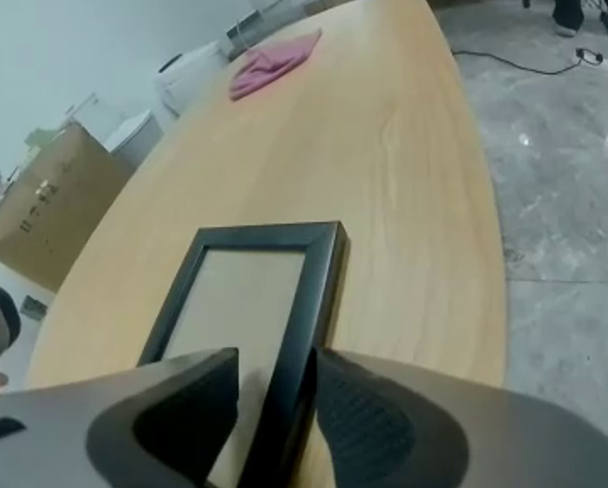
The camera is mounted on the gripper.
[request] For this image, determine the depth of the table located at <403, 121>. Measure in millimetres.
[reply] 168 mm
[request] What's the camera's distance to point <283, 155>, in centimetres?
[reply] 20.6 cm
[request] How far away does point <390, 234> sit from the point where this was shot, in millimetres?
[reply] 129 mm
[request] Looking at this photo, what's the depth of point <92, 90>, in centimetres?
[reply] 114.2 cm
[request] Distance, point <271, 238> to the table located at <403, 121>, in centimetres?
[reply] 12.5 cm
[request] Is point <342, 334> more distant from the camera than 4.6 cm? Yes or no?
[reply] Yes
